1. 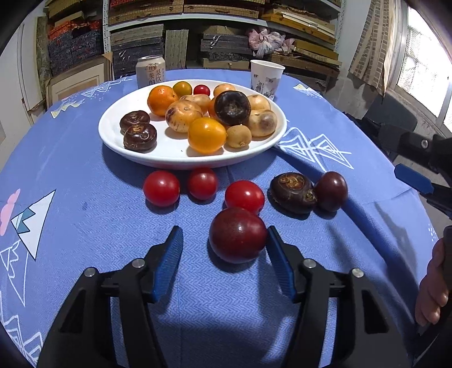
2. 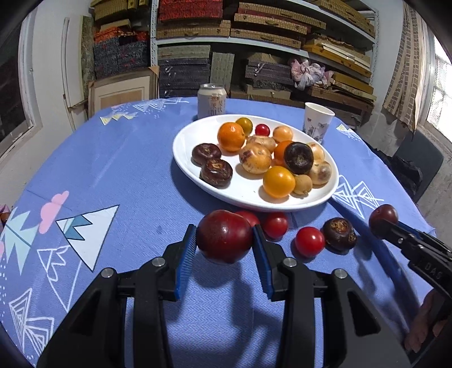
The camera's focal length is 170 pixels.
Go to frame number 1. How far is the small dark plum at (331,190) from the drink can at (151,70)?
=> Straight line: 14.3 inches.
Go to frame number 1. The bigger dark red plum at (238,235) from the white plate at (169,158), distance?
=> Looks like 3.1 inches.
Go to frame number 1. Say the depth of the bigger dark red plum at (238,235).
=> Maybe 3.9 inches.
